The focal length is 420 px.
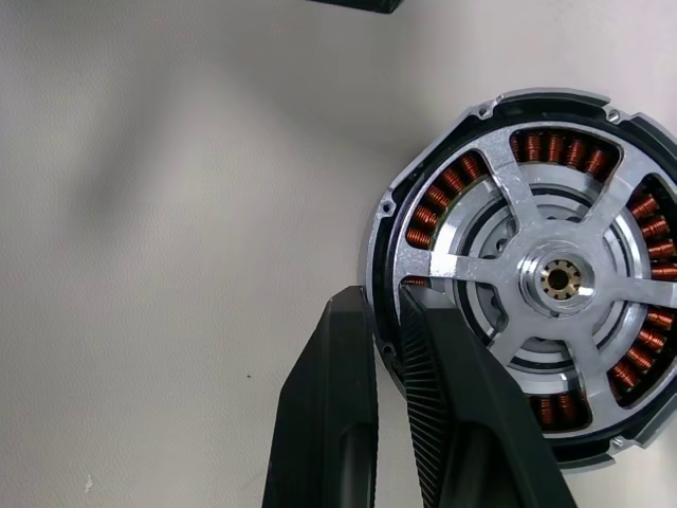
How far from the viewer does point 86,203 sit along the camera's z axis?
10.9 cm

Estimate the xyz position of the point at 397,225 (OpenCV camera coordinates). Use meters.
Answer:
(0.016, -0.007, 0.105)

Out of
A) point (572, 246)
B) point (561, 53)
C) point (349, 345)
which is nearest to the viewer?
point (349, 345)

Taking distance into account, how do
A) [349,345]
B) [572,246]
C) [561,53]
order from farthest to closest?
1. [561,53]
2. [572,246]
3. [349,345]

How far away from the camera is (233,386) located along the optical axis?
0.366ft

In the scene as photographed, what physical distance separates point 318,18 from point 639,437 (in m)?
0.139

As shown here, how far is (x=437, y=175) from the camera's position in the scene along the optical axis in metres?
0.103

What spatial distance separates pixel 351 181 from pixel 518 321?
58 mm

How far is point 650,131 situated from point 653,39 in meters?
0.080

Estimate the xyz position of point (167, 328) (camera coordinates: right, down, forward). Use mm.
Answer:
(-44, 20, 110)

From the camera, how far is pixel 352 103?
12.4 centimetres

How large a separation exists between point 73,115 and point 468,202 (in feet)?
0.343

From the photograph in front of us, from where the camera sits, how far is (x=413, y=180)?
0.109 m

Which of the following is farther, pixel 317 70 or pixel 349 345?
pixel 317 70

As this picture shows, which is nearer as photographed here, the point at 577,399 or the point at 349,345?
the point at 349,345

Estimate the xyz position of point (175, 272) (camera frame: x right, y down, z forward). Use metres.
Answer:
(-0.042, 0.005, 0.112)

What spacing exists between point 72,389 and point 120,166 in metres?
0.059

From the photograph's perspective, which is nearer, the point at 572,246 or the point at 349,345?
the point at 349,345

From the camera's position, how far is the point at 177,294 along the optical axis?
0.111 meters

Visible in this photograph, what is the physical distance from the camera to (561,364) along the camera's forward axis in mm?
101

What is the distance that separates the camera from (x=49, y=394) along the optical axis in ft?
0.340

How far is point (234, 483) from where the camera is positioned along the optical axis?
0.109 m

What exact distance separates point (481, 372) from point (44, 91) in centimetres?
12.4
